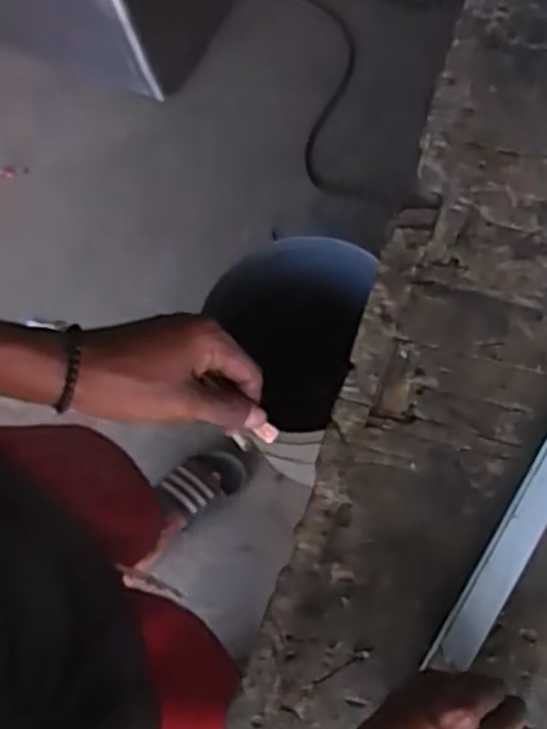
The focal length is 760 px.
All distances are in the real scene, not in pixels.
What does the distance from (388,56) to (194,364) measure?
161.3 centimetres

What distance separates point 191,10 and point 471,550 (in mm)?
1442

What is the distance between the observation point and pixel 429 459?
0.560 metres

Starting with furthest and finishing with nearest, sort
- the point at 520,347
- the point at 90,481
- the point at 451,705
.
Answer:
1. the point at 90,481
2. the point at 520,347
3. the point at 451,705

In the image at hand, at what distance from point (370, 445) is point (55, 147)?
1375mm

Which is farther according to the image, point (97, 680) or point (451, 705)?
point (97, 680)

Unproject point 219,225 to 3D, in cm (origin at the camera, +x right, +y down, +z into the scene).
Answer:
(-10.2, -27.5, 163.5)

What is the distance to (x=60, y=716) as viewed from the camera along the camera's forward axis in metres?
0.424

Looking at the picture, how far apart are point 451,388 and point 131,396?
9.89 inches

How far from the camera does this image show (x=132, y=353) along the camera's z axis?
45.9 cm

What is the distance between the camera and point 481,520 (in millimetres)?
532

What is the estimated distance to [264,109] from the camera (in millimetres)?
1625

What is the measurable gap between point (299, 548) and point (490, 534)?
0.140 m

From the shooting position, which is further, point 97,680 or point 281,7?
point 281,7

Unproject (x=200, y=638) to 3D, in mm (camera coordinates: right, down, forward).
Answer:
(-70, 273, 735)

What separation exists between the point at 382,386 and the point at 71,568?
0.260 metres

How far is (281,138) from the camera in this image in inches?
63.57

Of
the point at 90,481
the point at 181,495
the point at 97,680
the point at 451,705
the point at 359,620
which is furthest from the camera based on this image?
the point at 181,495

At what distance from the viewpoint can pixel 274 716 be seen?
1.646ft

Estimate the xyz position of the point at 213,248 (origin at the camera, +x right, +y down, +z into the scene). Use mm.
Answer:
(-116, -228, 1635)

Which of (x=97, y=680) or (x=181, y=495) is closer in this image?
(x=97, y=680)

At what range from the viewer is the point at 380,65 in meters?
1.883

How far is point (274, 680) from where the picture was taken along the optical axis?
0.511 m
